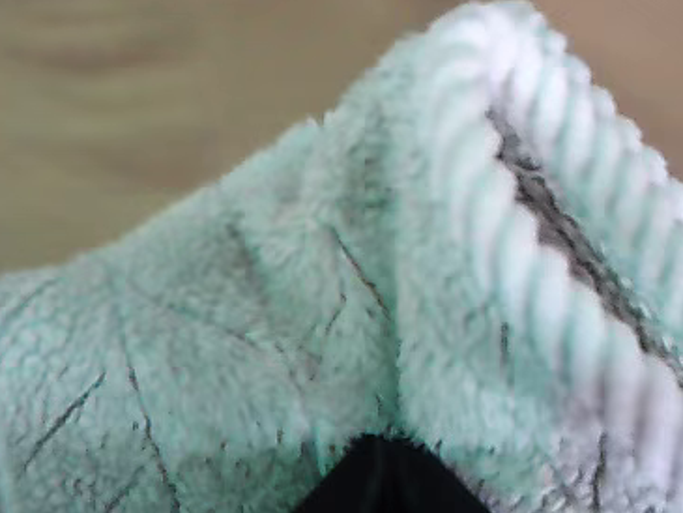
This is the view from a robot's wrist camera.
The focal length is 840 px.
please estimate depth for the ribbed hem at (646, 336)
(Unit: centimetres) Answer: 10.5 cm
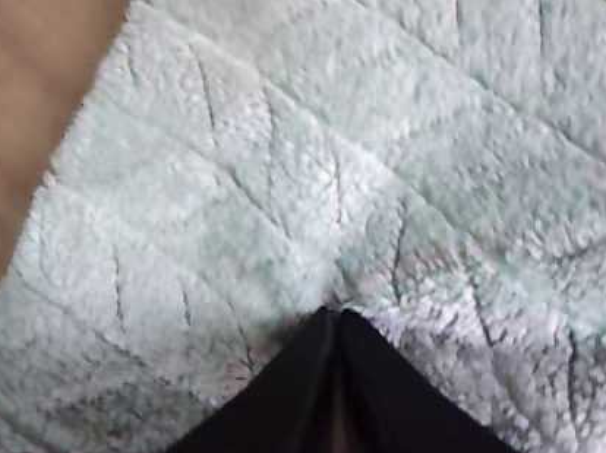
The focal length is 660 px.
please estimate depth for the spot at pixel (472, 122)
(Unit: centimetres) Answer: 11.5 cm
